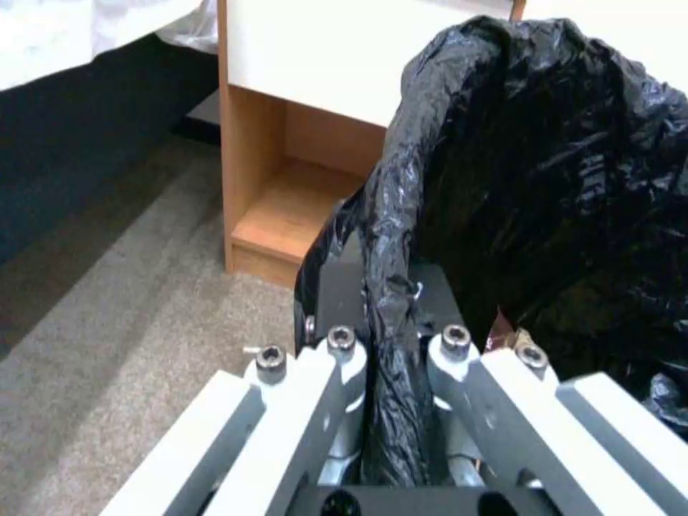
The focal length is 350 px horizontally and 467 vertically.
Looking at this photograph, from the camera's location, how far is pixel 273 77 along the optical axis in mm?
484

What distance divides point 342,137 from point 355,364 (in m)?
0.78

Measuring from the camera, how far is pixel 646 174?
0.17m

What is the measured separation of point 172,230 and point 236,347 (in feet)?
0.94

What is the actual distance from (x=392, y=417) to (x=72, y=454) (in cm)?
50.9

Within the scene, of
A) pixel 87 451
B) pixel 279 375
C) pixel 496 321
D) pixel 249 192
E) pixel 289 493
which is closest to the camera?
pixel 289 493

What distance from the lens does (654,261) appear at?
0.19 meters

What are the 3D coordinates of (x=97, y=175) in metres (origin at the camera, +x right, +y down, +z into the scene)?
(-0.321, -0.081, 0.451)

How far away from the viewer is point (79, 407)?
46.6 centimetres

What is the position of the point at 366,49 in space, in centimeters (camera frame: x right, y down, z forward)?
(2.9, -20.0, 44.6)

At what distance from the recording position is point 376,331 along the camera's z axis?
0.10 m

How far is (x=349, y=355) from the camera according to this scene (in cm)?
9.2

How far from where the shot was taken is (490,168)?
17.3cm

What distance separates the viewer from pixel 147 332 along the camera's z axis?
55.8cm

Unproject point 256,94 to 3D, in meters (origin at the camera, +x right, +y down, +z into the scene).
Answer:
(-0.155, -0.217, 0.617)

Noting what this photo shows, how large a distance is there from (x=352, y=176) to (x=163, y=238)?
0.43 m

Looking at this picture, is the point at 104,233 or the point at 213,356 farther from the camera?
the point at 104,233

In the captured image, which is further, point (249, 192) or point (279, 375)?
point (249, 192)

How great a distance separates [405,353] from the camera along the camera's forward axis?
0.09 m

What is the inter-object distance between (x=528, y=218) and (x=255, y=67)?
40.9 cm

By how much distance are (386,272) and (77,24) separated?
333mm

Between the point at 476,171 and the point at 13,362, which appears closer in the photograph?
the point at 476,171

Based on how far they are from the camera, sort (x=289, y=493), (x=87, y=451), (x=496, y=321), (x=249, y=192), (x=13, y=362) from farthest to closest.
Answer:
1. (x=249, y=192)
2. (x=13, y=362)
3. (x=87, y=451)
4. (x=496, y=321)
5. (x=289, y=493)
